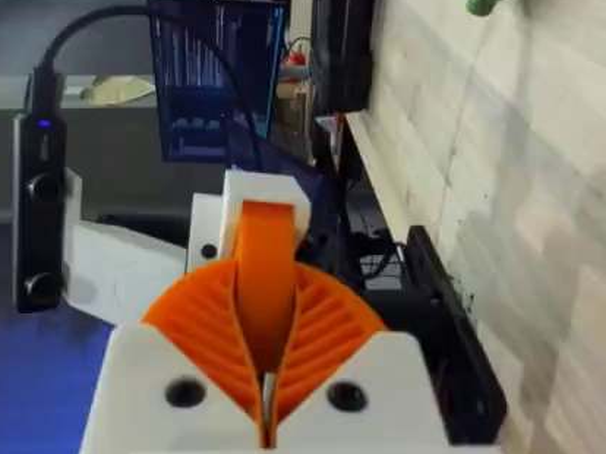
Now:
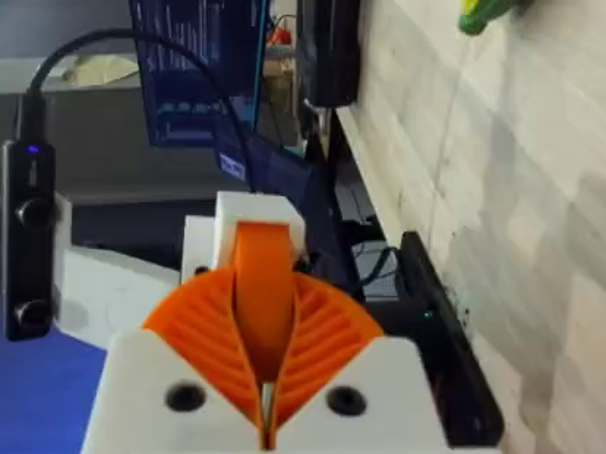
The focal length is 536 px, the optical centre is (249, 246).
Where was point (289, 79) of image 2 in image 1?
[301, 101]
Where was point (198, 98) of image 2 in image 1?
[212, 115]
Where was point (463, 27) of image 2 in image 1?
[470, 7]
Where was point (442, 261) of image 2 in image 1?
[448, 250]
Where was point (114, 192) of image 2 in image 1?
[126, 209]
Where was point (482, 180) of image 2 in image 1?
[490, 164]
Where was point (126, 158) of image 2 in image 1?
[139, 176]
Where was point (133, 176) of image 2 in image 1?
[145, 193]
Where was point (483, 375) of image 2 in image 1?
[489, 362]
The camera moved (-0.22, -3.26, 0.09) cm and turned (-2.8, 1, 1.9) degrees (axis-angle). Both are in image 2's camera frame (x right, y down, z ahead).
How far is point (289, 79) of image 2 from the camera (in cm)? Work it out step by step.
In image 1: (301, 101)
Lens distortion: small
Corrected for the turn = (301, 101) rotated by (2.8, -1, -1.9) degrees = (287, 71)
Shift in y = 71 - 79 = -8 px, too small to triangulate
Estimated depth: about 212.6 cm
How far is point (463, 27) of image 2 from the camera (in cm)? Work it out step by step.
In image 1: (470, 7)
Lens distortion: small
Corrected for the turn = (470, 7) rotated by (2.8, -1, -1.9) degrees = (456, -31)
Shift in y = -31 - 27 = -58 px
Pixels from centre = -31 - 246 = -277 px
Depth = (focal length * move down - pixels from centre * move ahead) / shift = (536 * (-3.26) - (-277) * 0.09) / (-58) = (-1747.36 - (-24.93)) / (-58) = -1722.43 / (-58) = 29.7 cm
